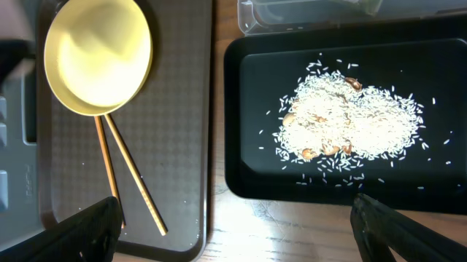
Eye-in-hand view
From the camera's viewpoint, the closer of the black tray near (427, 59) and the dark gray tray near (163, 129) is the black tray.
